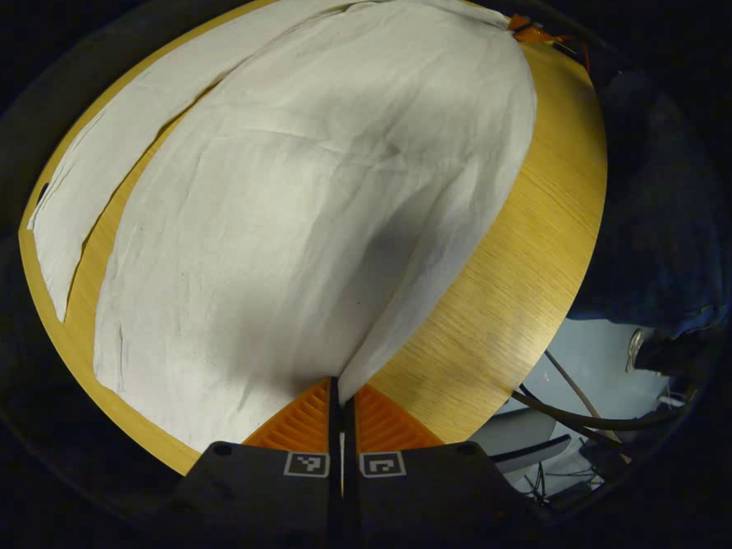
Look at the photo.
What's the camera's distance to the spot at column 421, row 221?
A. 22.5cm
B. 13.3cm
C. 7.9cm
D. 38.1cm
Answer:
B
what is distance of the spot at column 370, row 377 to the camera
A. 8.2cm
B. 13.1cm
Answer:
B
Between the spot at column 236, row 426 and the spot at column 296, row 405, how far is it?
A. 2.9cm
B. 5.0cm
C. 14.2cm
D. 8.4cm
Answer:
D
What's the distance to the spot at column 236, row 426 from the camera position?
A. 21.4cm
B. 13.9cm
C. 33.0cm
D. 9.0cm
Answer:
B
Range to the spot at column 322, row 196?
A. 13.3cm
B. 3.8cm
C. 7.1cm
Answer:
A
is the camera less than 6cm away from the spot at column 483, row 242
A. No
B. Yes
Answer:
A
